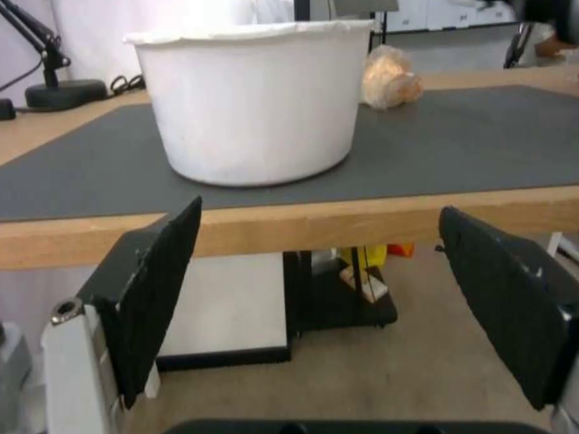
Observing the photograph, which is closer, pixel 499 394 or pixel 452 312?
pixel 499 394

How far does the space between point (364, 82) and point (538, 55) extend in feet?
6.05

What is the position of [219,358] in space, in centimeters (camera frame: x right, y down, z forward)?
(-25.5, 39.0, 114.5)

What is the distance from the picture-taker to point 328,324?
3.999ft

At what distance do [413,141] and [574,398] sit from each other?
321mm

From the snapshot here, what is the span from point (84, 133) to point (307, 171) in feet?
1.16

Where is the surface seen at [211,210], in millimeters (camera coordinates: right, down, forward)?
(-64, -4, 256)

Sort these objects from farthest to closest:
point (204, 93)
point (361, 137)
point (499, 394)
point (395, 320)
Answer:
1. point (395, 320)
2. point (499, 394)
3. point (361, 137)
4. point (204, 93)

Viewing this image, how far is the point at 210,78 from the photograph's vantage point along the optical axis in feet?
0.76

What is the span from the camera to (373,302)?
1291 millimetres

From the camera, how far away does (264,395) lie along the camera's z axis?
1066mm

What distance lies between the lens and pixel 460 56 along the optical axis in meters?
2.90

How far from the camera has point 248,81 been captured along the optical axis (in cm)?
23.2

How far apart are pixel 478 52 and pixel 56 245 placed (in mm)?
3507

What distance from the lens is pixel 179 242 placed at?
0.11 metres

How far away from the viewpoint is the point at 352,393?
1058 mm

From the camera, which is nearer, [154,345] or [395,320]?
[154,345]
